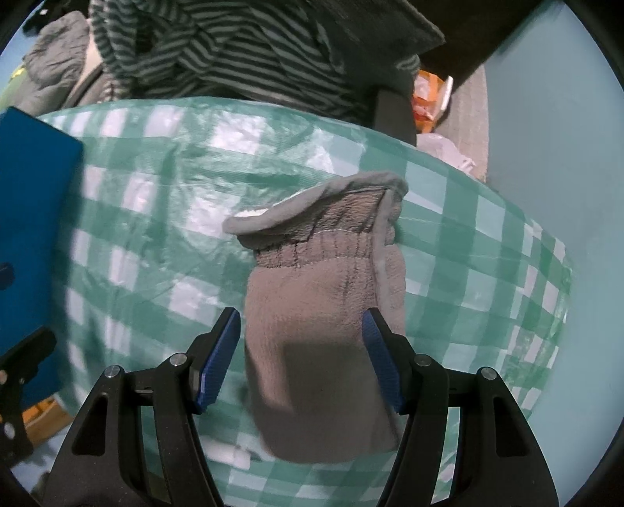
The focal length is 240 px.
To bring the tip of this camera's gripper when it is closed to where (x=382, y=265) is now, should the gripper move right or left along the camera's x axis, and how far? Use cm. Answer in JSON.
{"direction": "right", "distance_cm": 3.6}

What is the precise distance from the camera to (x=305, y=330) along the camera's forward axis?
0.346 feet

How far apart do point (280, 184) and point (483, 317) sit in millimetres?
191

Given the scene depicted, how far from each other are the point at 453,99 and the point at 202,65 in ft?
2.965

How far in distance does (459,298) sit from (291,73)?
0.346m

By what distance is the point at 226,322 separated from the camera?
0.101 meters

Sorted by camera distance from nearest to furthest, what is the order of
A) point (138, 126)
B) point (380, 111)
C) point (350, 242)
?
point (350, 242) < point (138, 126) < point (380, 111)

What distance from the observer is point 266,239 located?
104 millimetres

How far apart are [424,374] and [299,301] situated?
0.061m

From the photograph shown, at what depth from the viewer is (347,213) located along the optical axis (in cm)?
10.1

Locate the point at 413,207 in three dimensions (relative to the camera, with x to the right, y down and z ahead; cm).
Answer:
(7.7, -3.1, 15.4)

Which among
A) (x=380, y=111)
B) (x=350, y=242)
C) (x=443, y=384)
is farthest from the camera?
(x=380, y=111)

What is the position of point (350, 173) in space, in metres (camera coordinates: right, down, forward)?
(0.032, -0.053, 0.153)

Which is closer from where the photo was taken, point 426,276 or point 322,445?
point 322,445

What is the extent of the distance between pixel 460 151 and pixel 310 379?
0.783 m

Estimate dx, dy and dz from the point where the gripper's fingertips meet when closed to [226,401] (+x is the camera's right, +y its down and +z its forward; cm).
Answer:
(-5.9, 7.7, 2.2)

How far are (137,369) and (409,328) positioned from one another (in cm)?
21.9

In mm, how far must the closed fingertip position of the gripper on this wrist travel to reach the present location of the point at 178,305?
90

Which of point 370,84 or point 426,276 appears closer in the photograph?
point 426,276

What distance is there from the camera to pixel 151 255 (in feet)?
0.493

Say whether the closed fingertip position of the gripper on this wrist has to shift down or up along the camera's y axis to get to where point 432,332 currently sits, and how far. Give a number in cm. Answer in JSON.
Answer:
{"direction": "down", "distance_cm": 2.3}

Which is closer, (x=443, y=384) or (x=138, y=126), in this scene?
(x=443, y=384)

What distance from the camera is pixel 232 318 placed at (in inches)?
4.12

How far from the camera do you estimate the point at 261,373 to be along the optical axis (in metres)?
0.112

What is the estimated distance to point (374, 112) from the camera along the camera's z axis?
0.226 meters

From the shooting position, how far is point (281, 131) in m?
0.152

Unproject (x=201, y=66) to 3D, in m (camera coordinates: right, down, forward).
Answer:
(-0.159, -0.294, 0.273)
